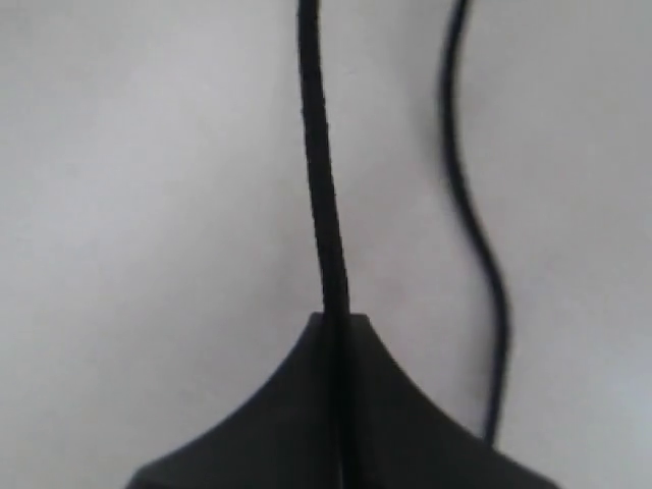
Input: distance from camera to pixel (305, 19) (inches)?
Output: 8.4 inches.
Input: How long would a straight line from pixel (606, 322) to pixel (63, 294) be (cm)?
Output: 26.0 centimeters.
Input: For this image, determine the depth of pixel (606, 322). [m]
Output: 0.264 meters.
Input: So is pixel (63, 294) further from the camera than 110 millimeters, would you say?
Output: Yes.
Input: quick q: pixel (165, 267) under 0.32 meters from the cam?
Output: Yes.
